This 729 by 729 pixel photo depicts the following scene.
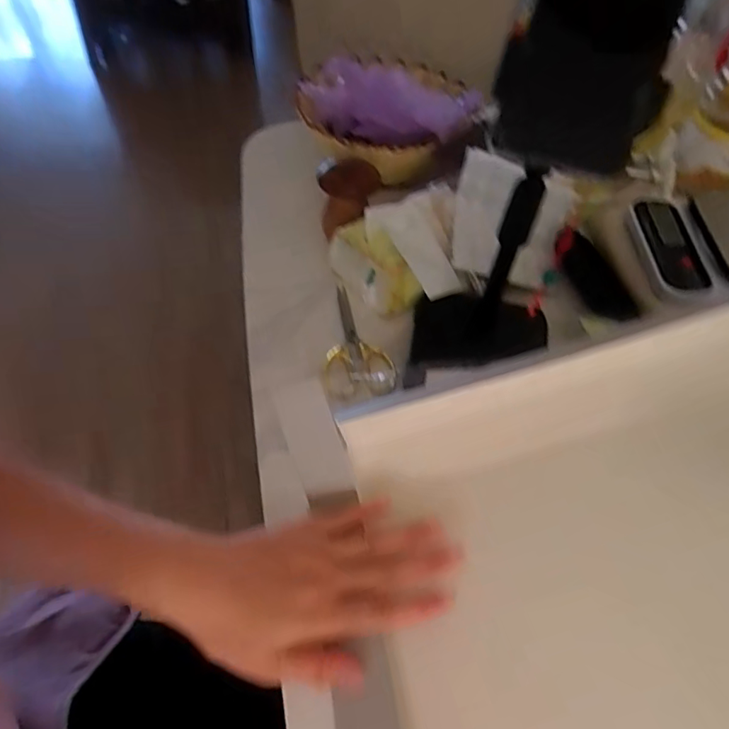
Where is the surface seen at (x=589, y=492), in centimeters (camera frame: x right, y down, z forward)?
(15.8, 9.0, 37.6)

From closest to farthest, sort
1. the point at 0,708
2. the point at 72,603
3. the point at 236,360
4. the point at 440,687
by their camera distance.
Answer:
the point at 0,708, the point at 440,687, the point at 72,603, the point at 236,360

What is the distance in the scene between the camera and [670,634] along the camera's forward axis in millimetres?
348

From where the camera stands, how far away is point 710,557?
1.167 feet

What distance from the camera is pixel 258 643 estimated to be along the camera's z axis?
311mm

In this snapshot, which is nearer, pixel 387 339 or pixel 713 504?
pixel 713 504

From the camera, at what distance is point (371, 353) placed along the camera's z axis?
48.2 cm

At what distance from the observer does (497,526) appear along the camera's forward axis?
0.38 meters

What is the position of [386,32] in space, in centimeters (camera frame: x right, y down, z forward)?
(4.5, -69.2, 111.2)

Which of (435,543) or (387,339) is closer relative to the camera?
(435,543)

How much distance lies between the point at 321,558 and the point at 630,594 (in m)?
0.21

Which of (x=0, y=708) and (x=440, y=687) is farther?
(x=440, y=687)

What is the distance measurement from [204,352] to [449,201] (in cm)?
107.1

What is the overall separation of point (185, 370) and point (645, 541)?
4.299ft

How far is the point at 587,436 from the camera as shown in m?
0.38

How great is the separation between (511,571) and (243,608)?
18.8 centimetres

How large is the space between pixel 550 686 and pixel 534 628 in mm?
34

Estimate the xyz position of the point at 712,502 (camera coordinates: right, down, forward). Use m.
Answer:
(0.234, 0.093, 0.362)

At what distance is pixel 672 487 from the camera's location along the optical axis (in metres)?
0.37

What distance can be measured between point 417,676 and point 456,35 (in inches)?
50.36

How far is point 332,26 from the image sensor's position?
1.02 metres

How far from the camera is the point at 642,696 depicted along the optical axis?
1.103 feet

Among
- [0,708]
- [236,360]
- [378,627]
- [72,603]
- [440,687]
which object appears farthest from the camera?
[236,360]
